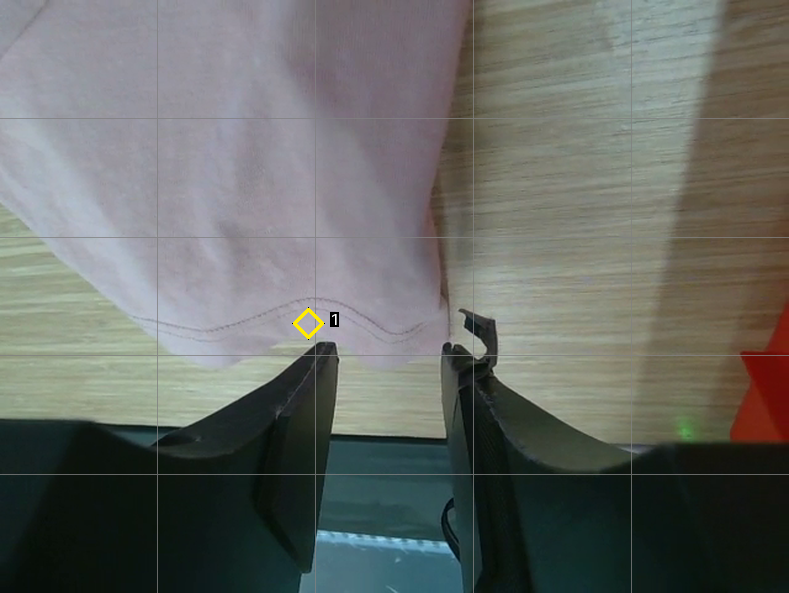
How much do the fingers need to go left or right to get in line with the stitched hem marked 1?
Left 3.3cm.
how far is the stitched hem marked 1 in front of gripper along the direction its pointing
About 3.5cm.
